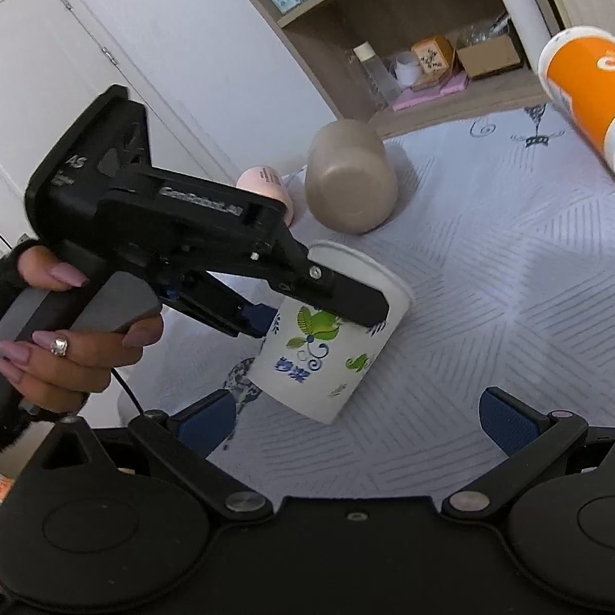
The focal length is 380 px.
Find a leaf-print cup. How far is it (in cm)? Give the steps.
Location: (314, 358)
Endpoints: (281, 305), (375, 357)
Size in the image = √((375 - 281)² + (357 - 305)²) = 107 px
Physical size ≈ 5.3 cm
Depth = focal length × physical size / size in the image = 380 × 5.3 / 107 = 18.8 cm
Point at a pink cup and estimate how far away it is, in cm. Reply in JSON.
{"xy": [263, 182], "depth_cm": 39.8}
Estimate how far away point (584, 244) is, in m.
0.189
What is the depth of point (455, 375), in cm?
18.5
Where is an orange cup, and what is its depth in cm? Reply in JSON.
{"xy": [588, 73], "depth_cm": 18.7}
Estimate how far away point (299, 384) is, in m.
0.181
